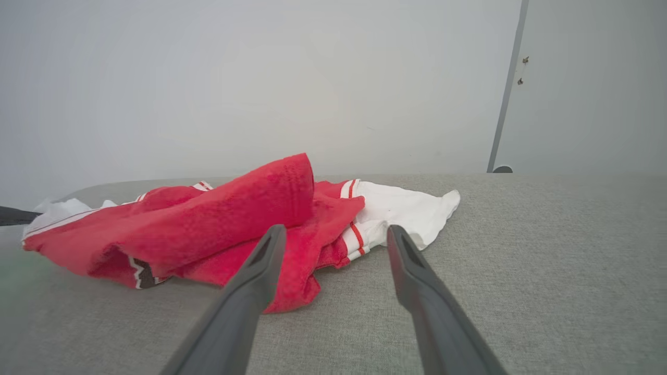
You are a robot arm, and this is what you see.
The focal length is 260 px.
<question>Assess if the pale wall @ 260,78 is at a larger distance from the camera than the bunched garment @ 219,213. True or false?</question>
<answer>True.</answer>
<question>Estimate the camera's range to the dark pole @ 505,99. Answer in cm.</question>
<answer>48.0 centimeters.</answer>
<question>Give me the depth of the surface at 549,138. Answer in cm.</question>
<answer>53.3 centimeters.</answer>
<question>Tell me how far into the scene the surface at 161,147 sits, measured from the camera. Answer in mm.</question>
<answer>641 millimeters.</answer>
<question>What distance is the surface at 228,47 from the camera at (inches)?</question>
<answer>19.8 inches.</answer>
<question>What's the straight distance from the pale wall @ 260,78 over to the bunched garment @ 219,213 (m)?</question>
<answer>0.412 meters.</answer>
